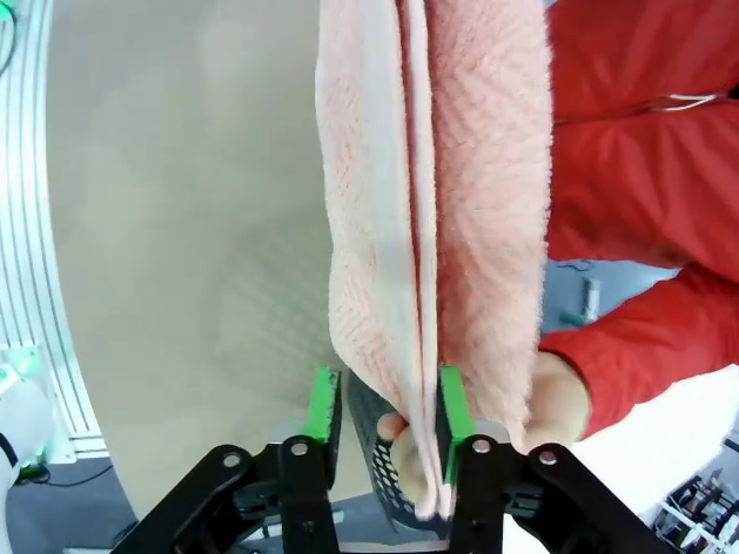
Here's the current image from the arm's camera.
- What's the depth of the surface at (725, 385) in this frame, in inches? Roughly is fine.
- It's 40 inches away.
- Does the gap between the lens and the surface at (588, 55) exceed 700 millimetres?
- No.
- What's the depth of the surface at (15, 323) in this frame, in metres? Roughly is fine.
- Estimated at 0.56 metres.
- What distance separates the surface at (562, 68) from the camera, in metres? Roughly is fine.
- The camera is 0.43 metres from the surface at (562, 68).
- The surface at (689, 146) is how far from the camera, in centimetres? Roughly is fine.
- I'd estimate 31 centimetres.
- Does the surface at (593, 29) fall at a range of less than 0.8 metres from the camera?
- Yes.
